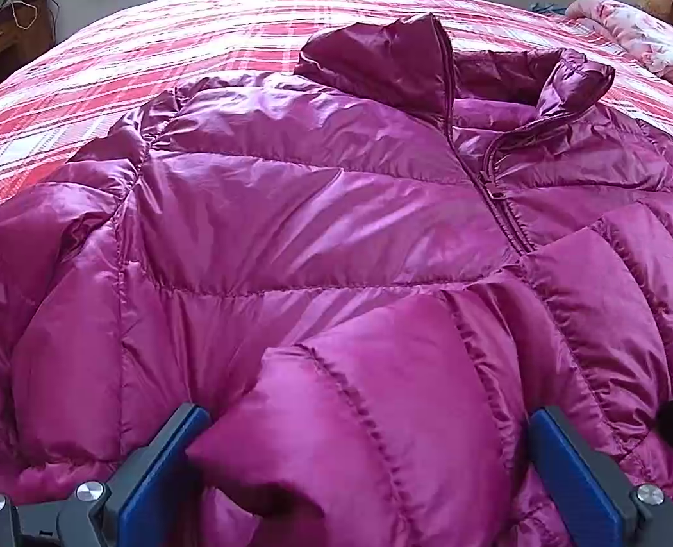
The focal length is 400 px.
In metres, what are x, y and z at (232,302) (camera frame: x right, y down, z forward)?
(-0.031, 0.008, 0.117)

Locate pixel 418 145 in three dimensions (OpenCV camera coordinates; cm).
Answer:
(4.0, -6.4, 18.6)

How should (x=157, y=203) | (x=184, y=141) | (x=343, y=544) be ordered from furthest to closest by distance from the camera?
(x=184, y=141), (x=157, y=203), (x=343, y=544)

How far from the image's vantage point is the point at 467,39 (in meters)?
0.45

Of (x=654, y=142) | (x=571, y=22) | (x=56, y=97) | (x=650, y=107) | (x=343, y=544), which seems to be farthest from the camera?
(x=571, y=22)

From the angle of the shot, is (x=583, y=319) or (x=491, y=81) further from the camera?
(x=491, y=81)

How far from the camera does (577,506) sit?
0.211 ft

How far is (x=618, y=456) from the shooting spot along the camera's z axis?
8.6 centimetres

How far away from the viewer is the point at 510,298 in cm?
11.4

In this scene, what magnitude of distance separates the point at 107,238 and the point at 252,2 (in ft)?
2.47

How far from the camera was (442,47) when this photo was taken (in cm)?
19.4

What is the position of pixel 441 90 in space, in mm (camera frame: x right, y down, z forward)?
(58, -105, 202)

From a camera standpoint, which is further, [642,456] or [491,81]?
[491,81]

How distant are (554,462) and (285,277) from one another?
3.75 inches

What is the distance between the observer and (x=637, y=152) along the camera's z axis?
0.19m

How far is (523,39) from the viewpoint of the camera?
522mm

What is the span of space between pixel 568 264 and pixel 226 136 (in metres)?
0.14

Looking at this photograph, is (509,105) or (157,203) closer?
(157,203)

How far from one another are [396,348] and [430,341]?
10 mm

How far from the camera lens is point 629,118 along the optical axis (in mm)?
231

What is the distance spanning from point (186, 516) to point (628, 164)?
0.899 feet

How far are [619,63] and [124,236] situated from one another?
900 millimetres

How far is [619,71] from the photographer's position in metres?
0.51
